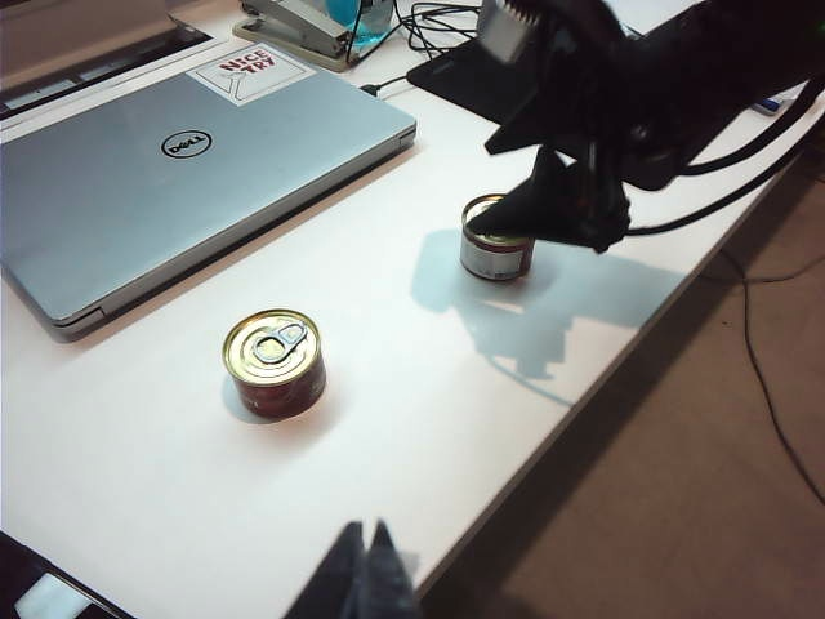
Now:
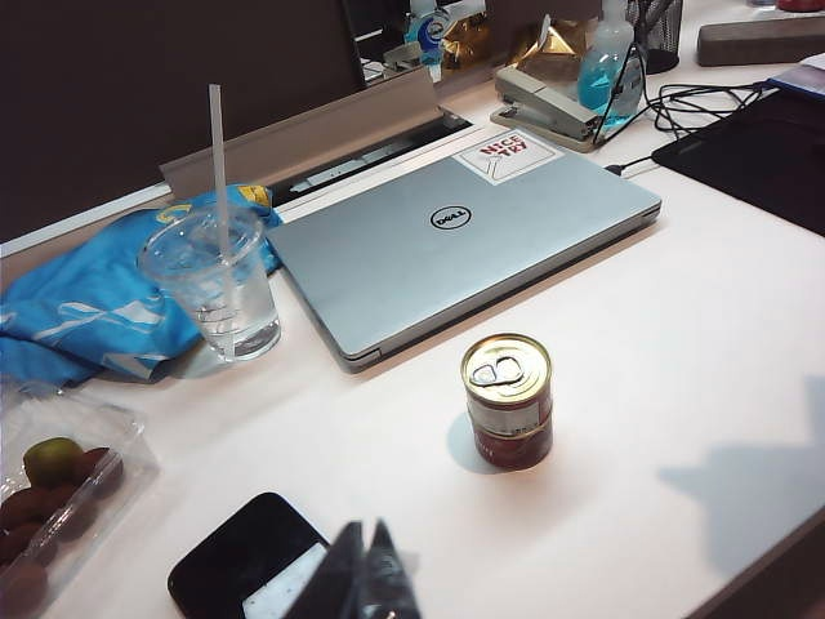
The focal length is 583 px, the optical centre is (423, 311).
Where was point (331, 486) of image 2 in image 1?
[48, 483]
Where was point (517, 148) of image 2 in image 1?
[263, 65]
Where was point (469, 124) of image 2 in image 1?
[208, 37]
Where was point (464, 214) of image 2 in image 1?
[204, 140]
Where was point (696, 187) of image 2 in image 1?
[450, 108]
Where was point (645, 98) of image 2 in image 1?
[396, 15]
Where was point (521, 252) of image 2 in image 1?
[272, 181]
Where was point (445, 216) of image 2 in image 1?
[180, 142]
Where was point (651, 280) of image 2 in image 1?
[410, 205]
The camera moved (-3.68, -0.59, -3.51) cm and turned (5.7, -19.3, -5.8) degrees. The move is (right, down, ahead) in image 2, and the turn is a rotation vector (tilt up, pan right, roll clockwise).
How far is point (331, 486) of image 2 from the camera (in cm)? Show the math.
Same point in image 1: (48, 483)
Lens distortion: small
Without the rotation = (48, 483) rotated by (-5.7, 19.3, 5.8) degrees = (261, 493)
Shift in x = 261 - 331 = -70 px
Pixels from centre = 261 - 423 = -162 px
Depth = (focal length * move right - pixels from centre * move ahead) / shift = (583 * (-3.68) - (-162) * (-3.51)) / (-70) = (-2145.44 - 568.62) / (-70) = -2714.06 / (-70) = 38.8 cm
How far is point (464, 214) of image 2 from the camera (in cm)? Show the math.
Same point in image 1: (204, 140)
Lens distortion: small
Without the rotation = (204, 140) rotated by (-5.7, 19.3, 5.8) degrees = (426, 200)
Shift in x = 426 - 464 = -38 px
Pixels from centre = 426 - 423 = 3 px
Depth = (focal length * move right - pixels from centre * move ahead) / shift = (583 * (-3.68) - 3 * (-3.51)) / (-38) = (-2145.44 - (-10.53)) / (-38) = -2134.91 / (-38) = 56.2 cm
